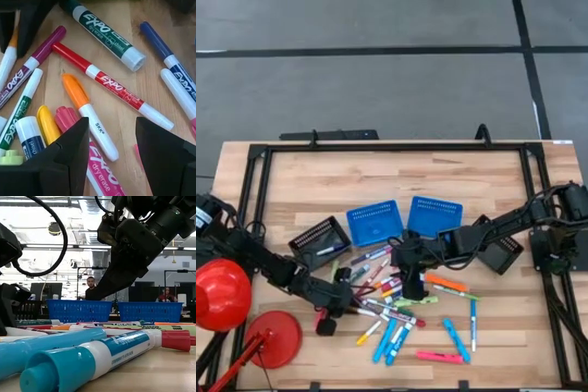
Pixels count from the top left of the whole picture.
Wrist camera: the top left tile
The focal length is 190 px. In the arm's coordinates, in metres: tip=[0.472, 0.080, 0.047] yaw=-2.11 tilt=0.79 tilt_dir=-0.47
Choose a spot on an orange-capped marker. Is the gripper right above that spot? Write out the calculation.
Orange-capped marker: at (81, 103)
Spot straight below the gripper: (112, 140)
Error right in the image ~ -0.026 m
Error up in the image ~ 0.031 m
Image right, in the arm's axes = (cos(yaw), sin(yaw)) = (cos(-2.11), sin(-2.11)) = (-0.513, -0.858)
Image up, in the arm's axes = (-sin(yaw), cos(yaw)) = (0.858, -0.513)
Move = error right * image right + error up * image up = -0.026 * (-0.513, -0.858) + 0.031 * (0.858, -0.513) = (0.040, 0.006) m
Target = tip + move = (0.472, 0.080) + (0.040, 0.006) = (0.512, 0.086) m
Length of the move = sqrt(0.040**2 + 0.006**2) = 0.040 m
Lined up (within 0.02 m)? 0.040 >= 0.02, so no
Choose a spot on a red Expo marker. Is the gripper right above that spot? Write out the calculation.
Red Expo marker: at (108, 86)
Spot straight below the gripper: (112, 140)
Error right in the image ~ -0.002 m
Error up in the image ~ 0.048 m
Image right, in the arm's axes = (cos(yaw), sin(yaw)) = (cos(-2.11), sin(-2.11)) = (-0.513, -0.858)
Image up, in the arm's axes = (-sin(yaw), cos(yaw)) = (0.858, -0.513)
Move = error right * image right + error up * image up = -0.002 * (-0.513, -0.858) + 0.048 * (0.858, -0.513) = (0.042, -0.023) m
Target = tip + move = (0.472, 0.080) + (0.042, -0.023) = (0.514, 0.057) m
Length of the move = sqrt(0.042**2 + (-0.023)**2) = 0.048 m
Lined up (within 0.02 m)? 0.048 >= 0.02, so no
